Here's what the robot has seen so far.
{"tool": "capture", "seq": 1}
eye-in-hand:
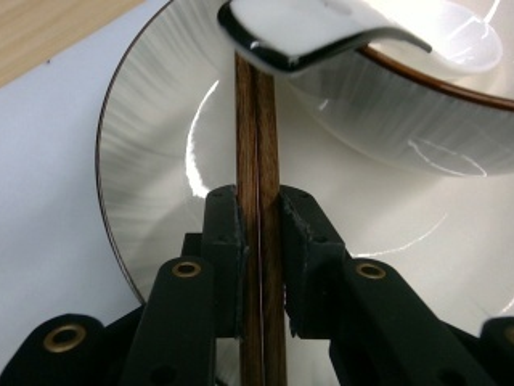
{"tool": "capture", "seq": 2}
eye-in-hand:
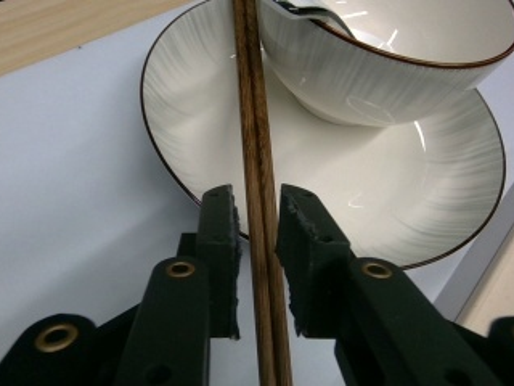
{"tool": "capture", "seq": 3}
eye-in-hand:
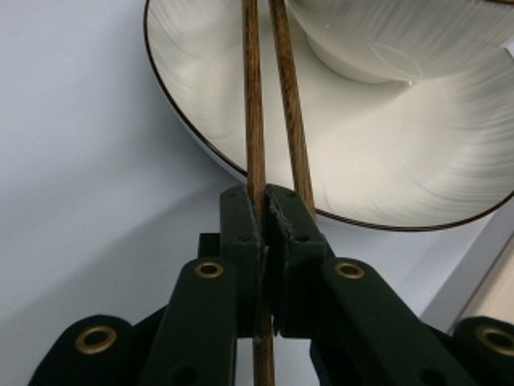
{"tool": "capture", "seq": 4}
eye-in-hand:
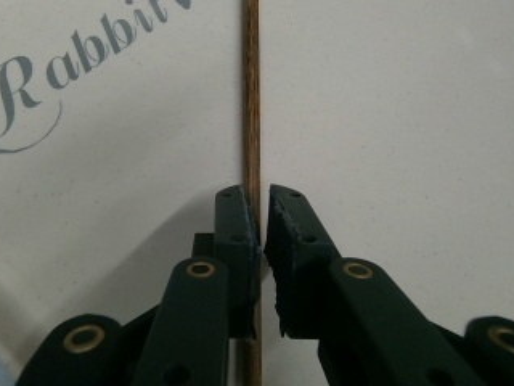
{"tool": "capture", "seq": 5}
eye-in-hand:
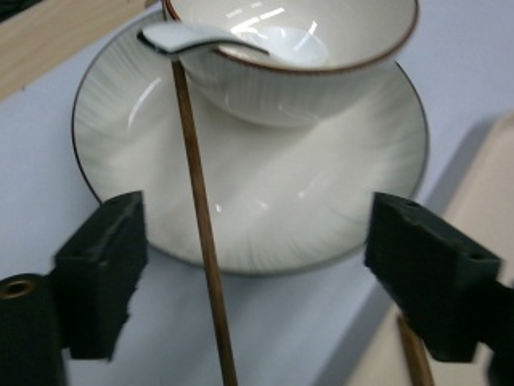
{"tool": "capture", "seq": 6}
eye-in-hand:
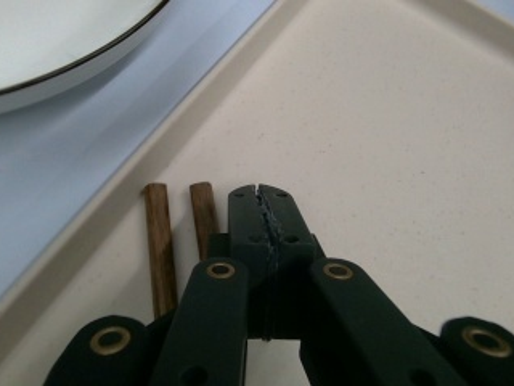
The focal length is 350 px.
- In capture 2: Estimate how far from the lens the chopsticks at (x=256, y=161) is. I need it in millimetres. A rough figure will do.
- 112 mm.
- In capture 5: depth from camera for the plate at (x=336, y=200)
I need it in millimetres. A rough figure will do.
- 184 mm.
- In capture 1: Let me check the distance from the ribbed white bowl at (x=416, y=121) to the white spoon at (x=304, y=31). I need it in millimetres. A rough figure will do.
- 38 mm.
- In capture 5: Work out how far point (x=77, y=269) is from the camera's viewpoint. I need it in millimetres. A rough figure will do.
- 64 mm.
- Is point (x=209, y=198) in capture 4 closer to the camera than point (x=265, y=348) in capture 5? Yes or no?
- Yes.
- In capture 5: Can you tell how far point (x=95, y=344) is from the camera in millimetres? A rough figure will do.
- 67 mm.
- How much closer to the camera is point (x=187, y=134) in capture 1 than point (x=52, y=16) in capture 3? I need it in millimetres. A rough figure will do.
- 28 mm.
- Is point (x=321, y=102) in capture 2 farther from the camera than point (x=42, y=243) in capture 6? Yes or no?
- Yes.
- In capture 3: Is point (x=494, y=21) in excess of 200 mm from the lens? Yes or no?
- No.
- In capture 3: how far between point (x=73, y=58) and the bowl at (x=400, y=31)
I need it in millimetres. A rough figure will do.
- 140 mm.
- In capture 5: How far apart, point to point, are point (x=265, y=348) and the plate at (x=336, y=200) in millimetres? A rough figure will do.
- 80 mm.
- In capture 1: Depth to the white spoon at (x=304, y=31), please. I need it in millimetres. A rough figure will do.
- 54 mm.
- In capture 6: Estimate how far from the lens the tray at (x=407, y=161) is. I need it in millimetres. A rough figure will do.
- 146 mm.
